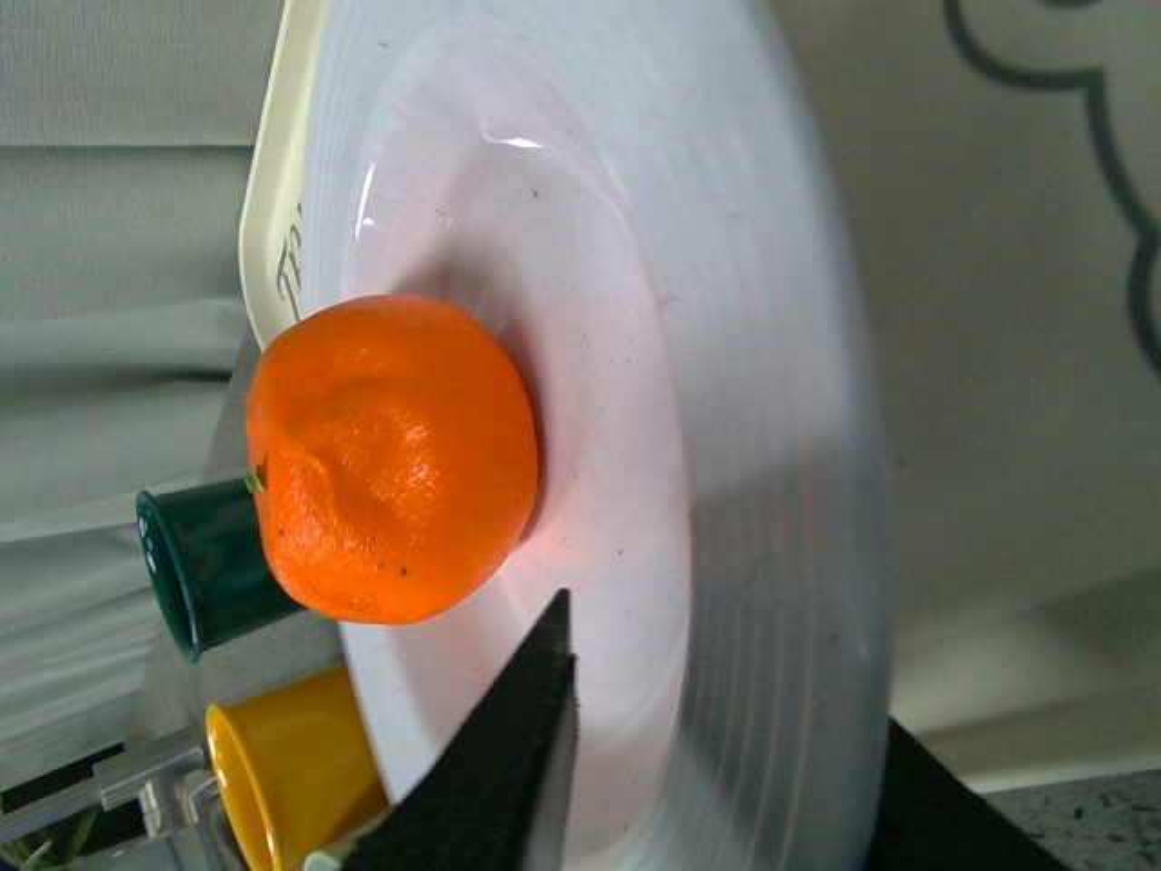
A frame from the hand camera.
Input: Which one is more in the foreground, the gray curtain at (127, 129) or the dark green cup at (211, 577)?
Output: gray curtain
